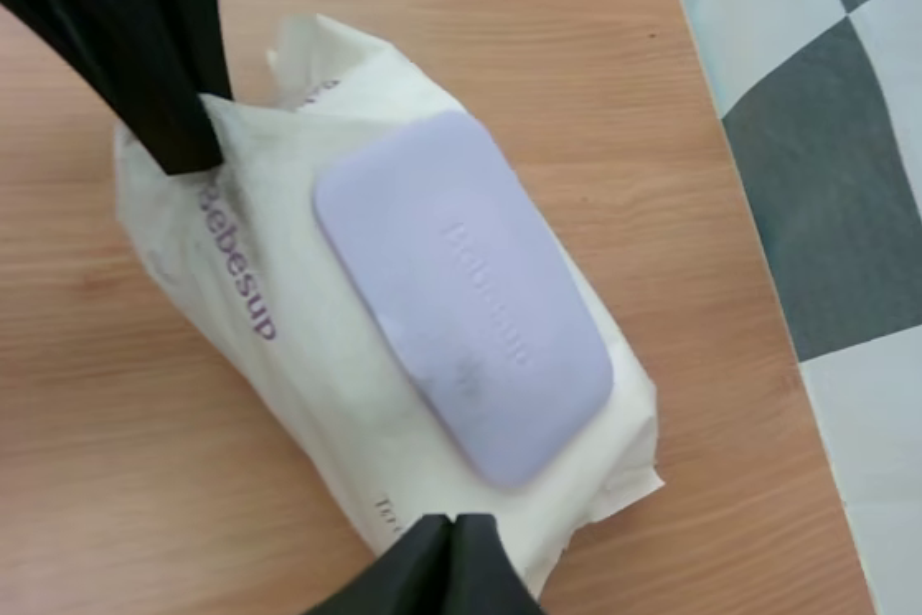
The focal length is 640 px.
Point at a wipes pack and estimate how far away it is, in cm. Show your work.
Location: (368, 261)
Edges: (239, 104), (579, 525)
Span in the image = √((579 - 239)² + (525 - 104)²) = 541 px
Actual span ≈ 16.9 cm
Depth = focal length × actual span / span in the image = 640 × 16.9 / 541 = 20.0 cm
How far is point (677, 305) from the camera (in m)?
0.337
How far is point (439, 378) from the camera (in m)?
0.197
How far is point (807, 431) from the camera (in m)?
0.347
